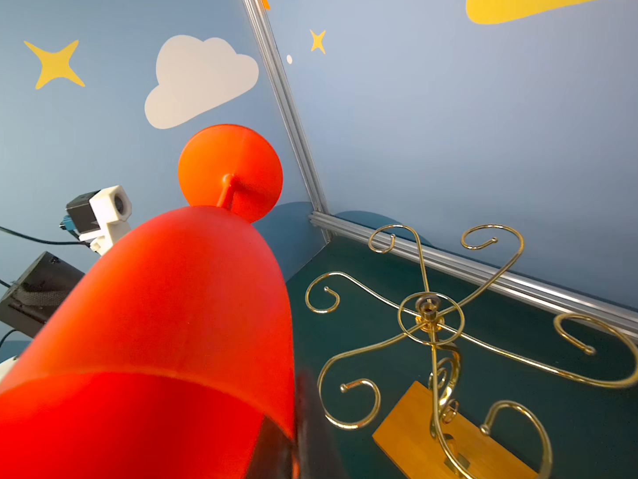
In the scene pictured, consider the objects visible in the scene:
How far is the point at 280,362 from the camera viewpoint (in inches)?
3.07

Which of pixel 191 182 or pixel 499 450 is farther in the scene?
pixel 499 450

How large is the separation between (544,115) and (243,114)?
62.9 centimetres

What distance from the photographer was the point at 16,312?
0.914ft

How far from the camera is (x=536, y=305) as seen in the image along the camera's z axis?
0.576 metres

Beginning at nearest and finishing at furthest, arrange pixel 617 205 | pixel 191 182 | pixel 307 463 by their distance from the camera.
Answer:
1. pixel 307 463
2. pixel 191 182
3. pixel 617 205

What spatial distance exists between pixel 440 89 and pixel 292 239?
585mm

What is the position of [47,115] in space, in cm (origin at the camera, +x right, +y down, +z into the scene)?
(-53.2, -22.6, 51.2)

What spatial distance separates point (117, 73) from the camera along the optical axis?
0.568 metres

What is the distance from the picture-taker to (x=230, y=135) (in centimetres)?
15.9

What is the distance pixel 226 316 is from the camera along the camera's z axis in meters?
0.071

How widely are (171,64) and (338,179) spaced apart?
511 mm

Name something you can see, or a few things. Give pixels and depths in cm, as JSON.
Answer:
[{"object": "bowl", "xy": [158, 318], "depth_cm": 6.2}]

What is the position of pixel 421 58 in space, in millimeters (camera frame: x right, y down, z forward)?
(177, -296, 529)

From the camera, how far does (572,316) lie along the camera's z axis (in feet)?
1.761

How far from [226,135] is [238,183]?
26 millimetres

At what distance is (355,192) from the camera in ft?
2.810

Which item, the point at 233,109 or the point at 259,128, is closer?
the point at 233,109
